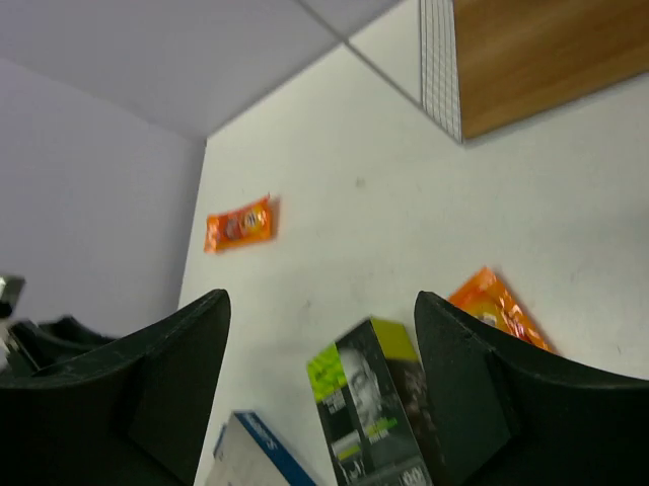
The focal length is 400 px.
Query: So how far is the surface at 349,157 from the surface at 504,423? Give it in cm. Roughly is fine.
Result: I'd say 49 cm.
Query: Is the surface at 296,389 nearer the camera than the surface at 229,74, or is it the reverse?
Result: The surface at 296,389 is closer.
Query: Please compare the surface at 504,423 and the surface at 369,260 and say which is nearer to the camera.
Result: The closer one is the surface at 504,423.
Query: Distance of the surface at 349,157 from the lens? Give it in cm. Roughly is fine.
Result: Close to 54 cm.
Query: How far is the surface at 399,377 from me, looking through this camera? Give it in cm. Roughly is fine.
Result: Around 34 cm.
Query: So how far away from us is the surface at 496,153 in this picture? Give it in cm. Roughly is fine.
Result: Roughly 38 cm from the viewpoint.
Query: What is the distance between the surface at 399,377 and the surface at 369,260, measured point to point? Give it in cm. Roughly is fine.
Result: Estimated: 15 cm.
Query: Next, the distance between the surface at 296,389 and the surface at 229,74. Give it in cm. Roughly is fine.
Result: The distance is about 55 cm.
